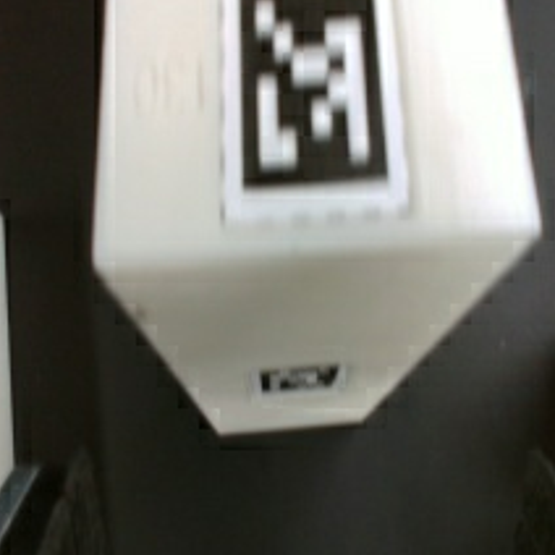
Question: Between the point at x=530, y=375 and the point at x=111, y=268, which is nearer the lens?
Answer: point at x=111, y=268

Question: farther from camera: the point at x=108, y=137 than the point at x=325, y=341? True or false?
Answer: false

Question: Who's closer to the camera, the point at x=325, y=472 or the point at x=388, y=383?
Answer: point at x=388, y=383

